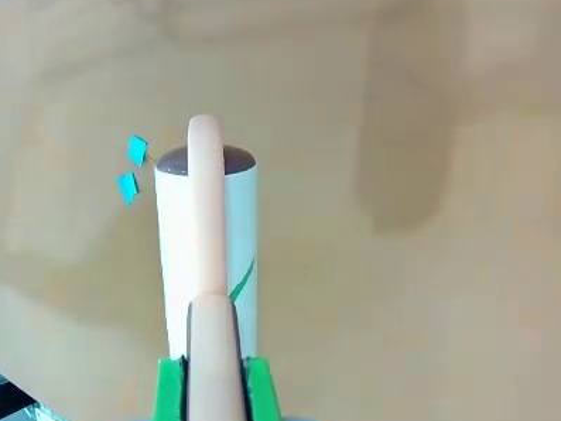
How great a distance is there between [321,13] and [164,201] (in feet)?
0.665

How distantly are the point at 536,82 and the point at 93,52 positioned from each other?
38.7 centimetres

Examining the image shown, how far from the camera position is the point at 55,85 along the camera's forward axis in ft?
1.651

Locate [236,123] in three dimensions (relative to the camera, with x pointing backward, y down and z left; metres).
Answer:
(-0.380, -0.066, 0.032)

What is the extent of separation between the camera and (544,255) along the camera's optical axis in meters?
0.270

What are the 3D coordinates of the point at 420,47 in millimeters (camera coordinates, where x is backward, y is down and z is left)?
(-294, -100, -86)

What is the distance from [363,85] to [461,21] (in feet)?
0.249

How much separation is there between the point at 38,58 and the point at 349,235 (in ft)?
1.330

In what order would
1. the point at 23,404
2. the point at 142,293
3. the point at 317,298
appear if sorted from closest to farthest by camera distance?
1. the point at 317,298
2. the point at 142,293
3. the point at 23,404

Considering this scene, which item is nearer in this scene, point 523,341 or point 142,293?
point 523,341

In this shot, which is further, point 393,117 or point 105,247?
point 105,247

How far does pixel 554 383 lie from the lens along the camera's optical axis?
274mm

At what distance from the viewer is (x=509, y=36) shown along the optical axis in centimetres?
26.2

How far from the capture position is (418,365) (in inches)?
12.85

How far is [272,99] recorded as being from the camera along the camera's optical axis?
14.13 inches

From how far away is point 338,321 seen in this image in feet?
1.176

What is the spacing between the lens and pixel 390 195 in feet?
1.055

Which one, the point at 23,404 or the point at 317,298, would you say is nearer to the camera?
the point at 317,298

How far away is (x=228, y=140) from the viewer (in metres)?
0.387

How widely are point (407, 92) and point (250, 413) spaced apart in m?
0.235

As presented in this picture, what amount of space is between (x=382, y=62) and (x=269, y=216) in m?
0.140

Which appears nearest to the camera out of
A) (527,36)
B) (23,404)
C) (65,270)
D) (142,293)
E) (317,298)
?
(527,36)

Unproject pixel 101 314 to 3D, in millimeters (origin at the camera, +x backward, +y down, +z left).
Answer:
(-526, 112, 195)
